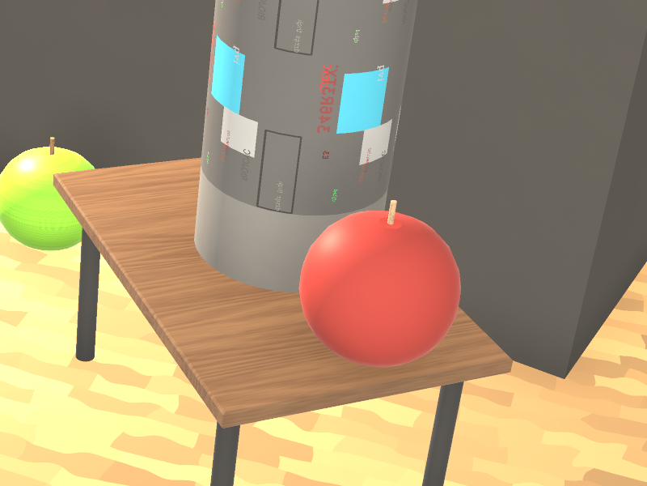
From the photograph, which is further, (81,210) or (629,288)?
(629,288)

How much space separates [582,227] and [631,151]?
0.049m

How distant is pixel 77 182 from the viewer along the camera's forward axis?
0.762 m

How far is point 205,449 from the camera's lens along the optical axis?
0.748m

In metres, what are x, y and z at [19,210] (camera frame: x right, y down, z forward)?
(-0.172, -0.019, 0.864)

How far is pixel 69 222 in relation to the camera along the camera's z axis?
2.850 feet

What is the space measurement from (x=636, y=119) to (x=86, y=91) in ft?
1.079

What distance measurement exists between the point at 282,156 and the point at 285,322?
0.239 ft

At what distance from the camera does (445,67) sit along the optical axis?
80.1 cm

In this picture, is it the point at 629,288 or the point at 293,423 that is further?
the point at 629,288

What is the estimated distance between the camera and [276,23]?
63.5 cm

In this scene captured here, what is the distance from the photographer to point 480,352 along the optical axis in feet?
2.193

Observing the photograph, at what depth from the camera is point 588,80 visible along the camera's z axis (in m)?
0.768

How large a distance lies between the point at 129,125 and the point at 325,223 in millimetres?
266

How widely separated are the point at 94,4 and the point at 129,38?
2.9 cm

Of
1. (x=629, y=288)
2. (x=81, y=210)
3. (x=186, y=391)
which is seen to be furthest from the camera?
(x=629, y=288)

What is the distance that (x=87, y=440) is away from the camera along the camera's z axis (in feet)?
2.439

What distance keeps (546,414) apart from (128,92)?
308 millimetres

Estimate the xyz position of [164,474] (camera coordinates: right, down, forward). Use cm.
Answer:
(-7.6, 11.0, 72.8)

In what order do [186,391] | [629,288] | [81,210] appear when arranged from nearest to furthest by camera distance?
[81,210], [186,391], [629,288]

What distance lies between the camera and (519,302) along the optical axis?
836 millimetres

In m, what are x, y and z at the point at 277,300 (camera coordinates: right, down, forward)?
(-0.021, 0.026, 0.686)
